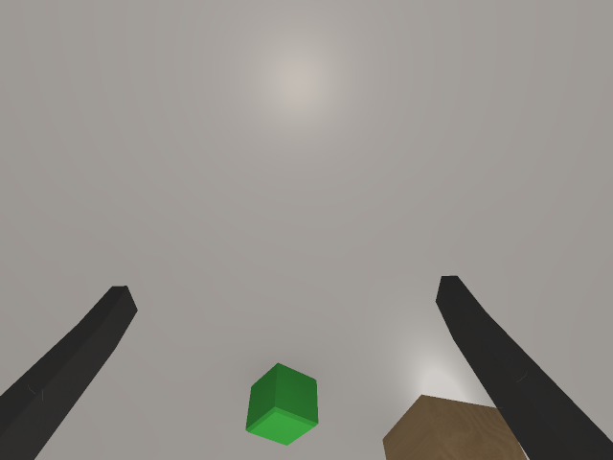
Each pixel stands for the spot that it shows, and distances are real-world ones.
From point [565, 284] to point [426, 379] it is 76 mm.
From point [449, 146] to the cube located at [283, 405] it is 120 mm.
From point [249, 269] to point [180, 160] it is 47 mm.
